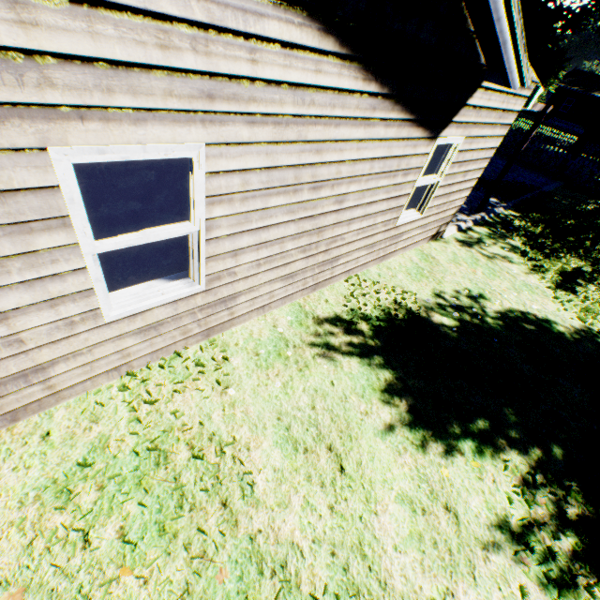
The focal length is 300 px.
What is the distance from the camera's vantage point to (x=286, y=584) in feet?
8.38

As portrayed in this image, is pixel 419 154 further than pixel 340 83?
Yes

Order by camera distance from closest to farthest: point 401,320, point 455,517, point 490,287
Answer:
point 455,517 → point 401,320 → point 490,287

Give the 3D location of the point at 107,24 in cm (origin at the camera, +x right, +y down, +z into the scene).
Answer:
(-107, -153, 167)

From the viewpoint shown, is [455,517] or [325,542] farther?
[455,517]

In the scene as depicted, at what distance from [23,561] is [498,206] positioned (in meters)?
14.0

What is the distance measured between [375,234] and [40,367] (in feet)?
16.5

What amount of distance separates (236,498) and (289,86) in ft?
12.6

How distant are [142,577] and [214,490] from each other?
764mm

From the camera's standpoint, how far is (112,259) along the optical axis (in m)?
4.90

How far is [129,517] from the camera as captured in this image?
265cm

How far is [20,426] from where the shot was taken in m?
2.97

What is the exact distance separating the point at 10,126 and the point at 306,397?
11.6ft

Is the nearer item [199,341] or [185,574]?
[185,574]

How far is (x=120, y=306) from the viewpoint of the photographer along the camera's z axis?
2.94 m

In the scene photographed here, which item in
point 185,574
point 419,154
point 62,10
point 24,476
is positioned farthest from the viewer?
point 419,154

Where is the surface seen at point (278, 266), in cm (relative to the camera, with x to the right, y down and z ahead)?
(-29, -46, 418)

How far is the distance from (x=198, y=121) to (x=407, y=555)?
4.27 metres

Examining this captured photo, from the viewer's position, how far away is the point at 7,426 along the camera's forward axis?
2920 mm

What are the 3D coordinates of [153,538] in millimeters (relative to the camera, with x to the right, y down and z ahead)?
(-1263, 2054, 2582)

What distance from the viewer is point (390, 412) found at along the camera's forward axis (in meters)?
3.97

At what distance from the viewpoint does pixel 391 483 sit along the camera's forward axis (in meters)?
3.32

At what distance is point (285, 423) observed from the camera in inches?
140
